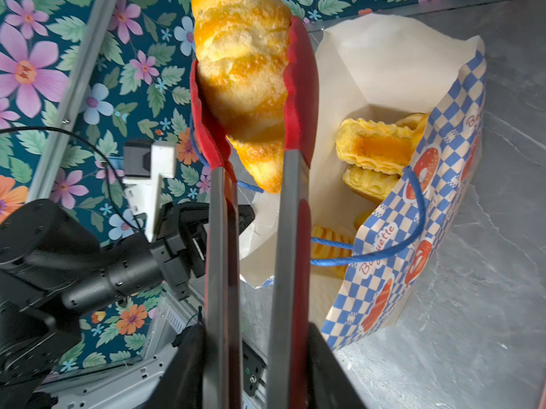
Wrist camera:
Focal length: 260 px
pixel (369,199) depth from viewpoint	44.8 cm
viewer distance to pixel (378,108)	40.5 cm
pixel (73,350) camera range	66.5 cm
